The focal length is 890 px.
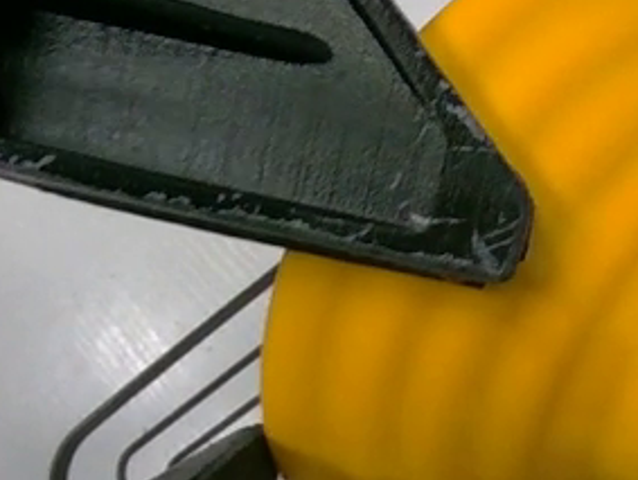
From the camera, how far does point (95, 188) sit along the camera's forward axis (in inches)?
4.62

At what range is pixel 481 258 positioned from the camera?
0.374 feet

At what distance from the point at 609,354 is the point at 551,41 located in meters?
0.046

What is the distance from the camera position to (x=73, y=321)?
0.471 meters

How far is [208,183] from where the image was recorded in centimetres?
12.0

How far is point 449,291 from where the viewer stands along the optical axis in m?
0.124

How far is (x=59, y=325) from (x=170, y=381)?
0.216 feet

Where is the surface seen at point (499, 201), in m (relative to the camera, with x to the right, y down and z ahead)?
(0.023, -0.005, 0.114)

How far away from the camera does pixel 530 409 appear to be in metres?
0.126

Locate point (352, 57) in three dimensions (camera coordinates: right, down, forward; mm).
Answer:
(5, -24, 120)

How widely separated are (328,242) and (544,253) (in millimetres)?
30

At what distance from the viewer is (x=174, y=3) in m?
0.123

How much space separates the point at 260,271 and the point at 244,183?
0.330 meters

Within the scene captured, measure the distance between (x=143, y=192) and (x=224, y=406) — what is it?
33.2 centimetres

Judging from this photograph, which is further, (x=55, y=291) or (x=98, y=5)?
(x=55, y=291)

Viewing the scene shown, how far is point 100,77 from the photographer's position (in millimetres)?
127

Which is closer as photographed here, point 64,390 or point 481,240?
point 481,240

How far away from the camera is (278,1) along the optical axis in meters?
0.122

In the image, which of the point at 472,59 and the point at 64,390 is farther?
the point at 64,390

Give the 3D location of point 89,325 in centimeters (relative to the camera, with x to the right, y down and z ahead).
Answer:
(-11.2, 4.4, 46.8)

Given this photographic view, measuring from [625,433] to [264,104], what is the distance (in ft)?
0.227
